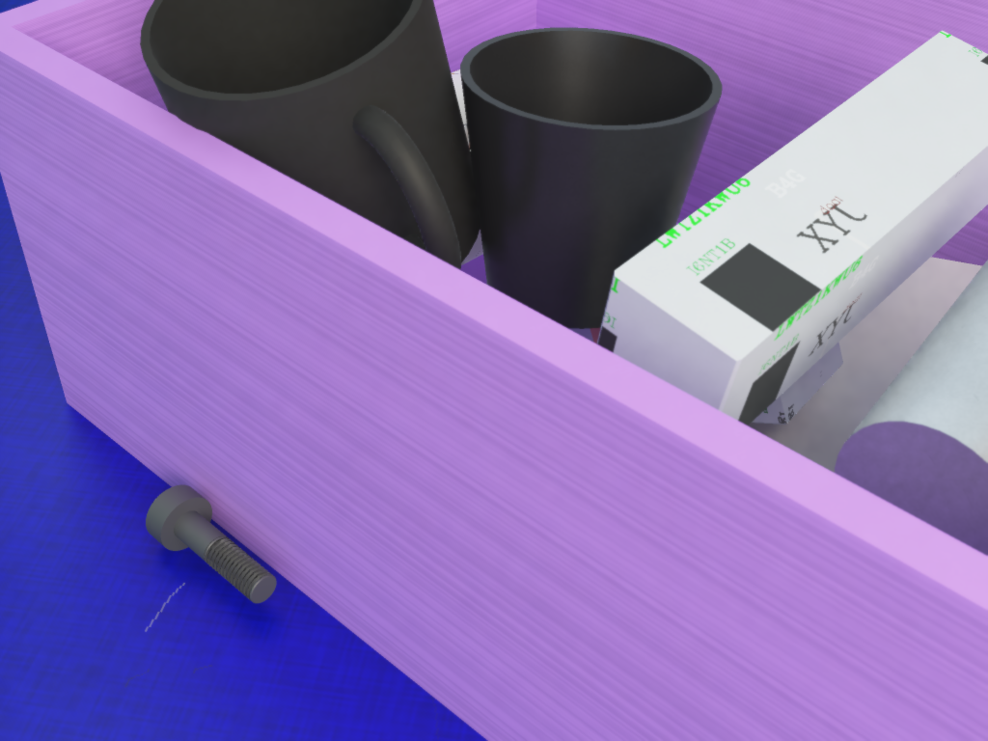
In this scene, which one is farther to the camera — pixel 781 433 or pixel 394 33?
pixel 781 433

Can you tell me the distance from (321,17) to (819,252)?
198 mm

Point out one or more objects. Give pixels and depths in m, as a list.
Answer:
- mug [330,108]: 0.360 m
- bolt [196,532]: 0.456 m

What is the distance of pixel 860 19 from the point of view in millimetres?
515

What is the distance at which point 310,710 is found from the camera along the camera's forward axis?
0.42m

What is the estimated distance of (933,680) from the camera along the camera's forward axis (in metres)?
0.25

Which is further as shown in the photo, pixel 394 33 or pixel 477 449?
pixel 394 33

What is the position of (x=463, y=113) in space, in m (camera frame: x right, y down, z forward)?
(-0.012, -0.101, 0.493)

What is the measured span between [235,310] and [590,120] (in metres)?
0.14

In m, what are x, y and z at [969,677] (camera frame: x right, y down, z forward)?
(0.093, 0.060, 0.244)

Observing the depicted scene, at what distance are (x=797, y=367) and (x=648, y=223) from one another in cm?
6.7

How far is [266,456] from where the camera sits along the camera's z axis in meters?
0.42

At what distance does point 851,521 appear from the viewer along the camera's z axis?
0.25 m

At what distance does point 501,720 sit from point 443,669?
0.084ft

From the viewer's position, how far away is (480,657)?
0.38 meters

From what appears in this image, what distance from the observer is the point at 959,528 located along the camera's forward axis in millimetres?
290

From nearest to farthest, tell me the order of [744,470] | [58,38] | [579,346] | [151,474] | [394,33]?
[744,470] < [579,346] < [394,33] < [58,38] < [151,474]

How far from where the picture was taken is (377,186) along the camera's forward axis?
387 mm
